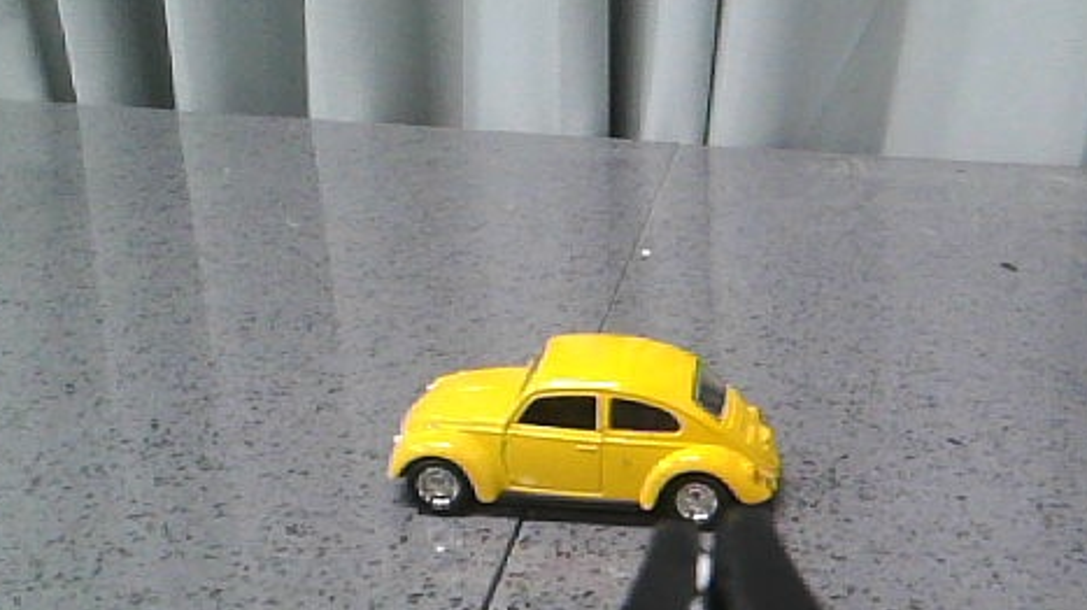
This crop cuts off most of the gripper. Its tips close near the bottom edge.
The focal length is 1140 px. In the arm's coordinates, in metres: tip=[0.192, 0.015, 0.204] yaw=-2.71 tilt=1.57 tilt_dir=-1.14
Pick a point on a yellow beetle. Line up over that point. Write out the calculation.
Yellow beetle: pixel (587, 424)
Where the gripper would land: below the picture
Gap right in the picture ≈ -0.035 m
Gap up in the picture ≈ 0.172 m
Picture right, in the arm's axes = (cos(yaw), sin(yaw)) = (cos(-2.71), sin(-2.71)) = (-0.908, -0.418)
Picture up, in the arm's axes = (-sin(yaw), cos(yaw)) = (0.418, -0.908)
Move = gap right · picture right + gap up · picture up = -0.035 · (-0.908, -0.418) + 0.172 · (0.418, -0.908) = (0.104, -0.142) m
Target = tip + move = (0.192, 0.015) + (0.104, -0.142) = (0.296, -0.127) m
Distance to move = √(0.104² + (-0.142)²) = 0.176 m
Already lined up (within 0.02 m)? 0.176 ≥ 0.02, so no
